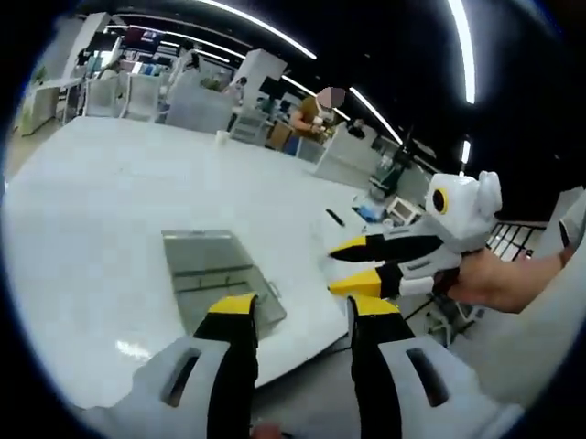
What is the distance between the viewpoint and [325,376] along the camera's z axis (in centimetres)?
24.4

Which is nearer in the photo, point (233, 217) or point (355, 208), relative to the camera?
point (233, 217)

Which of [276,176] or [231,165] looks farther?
[276,176]

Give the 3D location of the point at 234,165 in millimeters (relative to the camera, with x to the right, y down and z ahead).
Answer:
(-297, -208, 809)

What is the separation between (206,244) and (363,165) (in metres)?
1.497

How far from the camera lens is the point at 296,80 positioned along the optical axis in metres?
4.560

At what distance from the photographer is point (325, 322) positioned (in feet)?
1.177

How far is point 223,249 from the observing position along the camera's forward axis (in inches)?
14.57

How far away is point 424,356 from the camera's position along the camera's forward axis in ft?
0.147

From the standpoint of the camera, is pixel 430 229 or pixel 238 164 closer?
pixel 430 229

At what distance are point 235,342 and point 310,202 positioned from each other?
81.7 cm

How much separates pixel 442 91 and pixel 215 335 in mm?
3910

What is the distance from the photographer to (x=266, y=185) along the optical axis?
79.0cm

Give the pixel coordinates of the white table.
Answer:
(82, 201)

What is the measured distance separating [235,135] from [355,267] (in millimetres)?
2887

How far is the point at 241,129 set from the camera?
2788 mm

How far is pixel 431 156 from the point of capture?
14.269ft

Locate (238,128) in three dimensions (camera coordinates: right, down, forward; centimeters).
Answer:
(-100.2, -131.9, 275.7)

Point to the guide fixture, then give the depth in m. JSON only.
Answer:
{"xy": [218, 276], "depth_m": 0.304}
